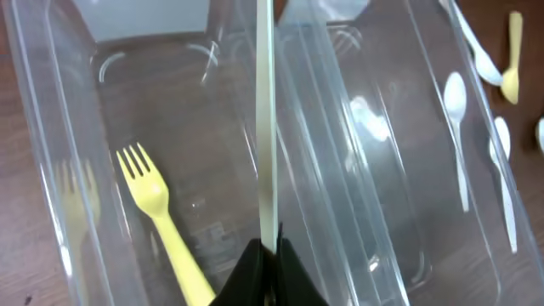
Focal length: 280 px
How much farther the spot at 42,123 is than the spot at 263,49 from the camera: one hundred twenty-seven millimetres.
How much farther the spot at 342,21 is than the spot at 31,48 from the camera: ninety-three millimetres.
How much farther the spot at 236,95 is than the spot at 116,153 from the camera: thirty-nine millimetres.
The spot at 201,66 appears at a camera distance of two hundred fifty-two millimetres.
